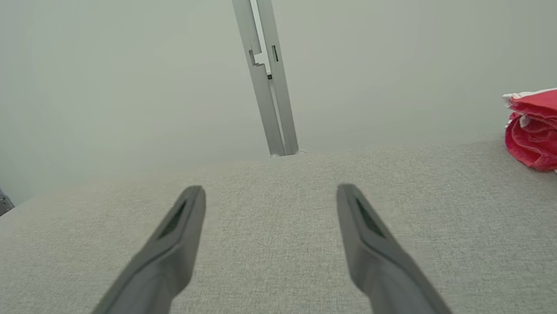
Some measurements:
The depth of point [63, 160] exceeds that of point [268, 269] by 69 centimeters.
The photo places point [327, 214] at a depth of 34 centimeters.
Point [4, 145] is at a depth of 99 centimeters.
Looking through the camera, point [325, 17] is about 70 centimeters away.
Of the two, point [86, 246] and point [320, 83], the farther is point [320, 83].
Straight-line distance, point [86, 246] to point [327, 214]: 29 centimeters.
